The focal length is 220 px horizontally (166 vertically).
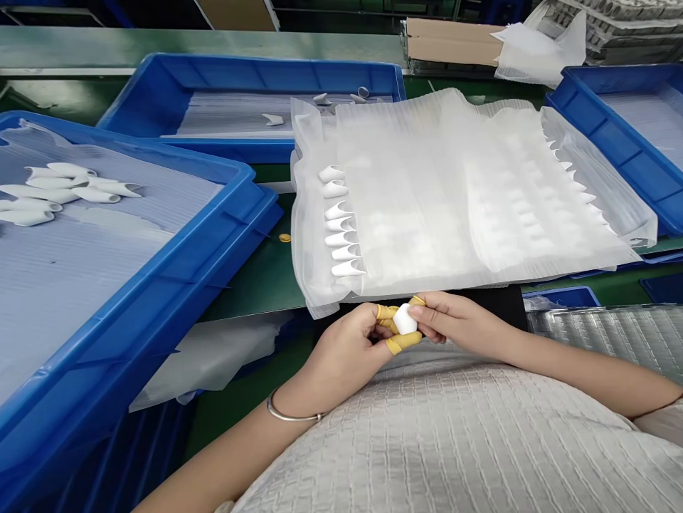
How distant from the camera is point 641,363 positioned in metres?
0.344

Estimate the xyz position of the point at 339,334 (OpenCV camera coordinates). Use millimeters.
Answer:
(1, 96, 217)

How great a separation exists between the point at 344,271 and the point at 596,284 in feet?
5.175

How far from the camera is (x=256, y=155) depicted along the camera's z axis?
55.1 cm

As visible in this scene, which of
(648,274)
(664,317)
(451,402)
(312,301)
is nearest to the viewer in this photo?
(451,402)

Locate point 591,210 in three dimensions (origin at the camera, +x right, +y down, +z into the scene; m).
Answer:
(0.365, -0.092, 0.230)

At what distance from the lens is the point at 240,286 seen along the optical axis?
465 mm

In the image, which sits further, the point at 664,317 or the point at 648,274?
the point at 648,274

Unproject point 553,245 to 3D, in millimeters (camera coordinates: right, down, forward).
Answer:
(279, -19, 225)

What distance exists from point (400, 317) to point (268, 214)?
0.321 meters

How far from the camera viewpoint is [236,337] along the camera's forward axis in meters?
0.843

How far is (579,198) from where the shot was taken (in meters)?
0.242

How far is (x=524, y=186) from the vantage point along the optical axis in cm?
27.1

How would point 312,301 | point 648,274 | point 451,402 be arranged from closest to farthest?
point 451,402 → point 312,301 → point 648,274

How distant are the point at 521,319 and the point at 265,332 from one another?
747 millimetres

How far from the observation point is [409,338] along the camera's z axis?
0.713 feet

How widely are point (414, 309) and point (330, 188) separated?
0.253 meters

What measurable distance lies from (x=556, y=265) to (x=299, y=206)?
0.337 metres

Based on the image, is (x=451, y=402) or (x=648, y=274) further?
(x=648, y=274)

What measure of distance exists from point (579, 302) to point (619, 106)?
917 mm

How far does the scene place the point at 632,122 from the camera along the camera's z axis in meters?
0.355

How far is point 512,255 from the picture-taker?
0.228 metres
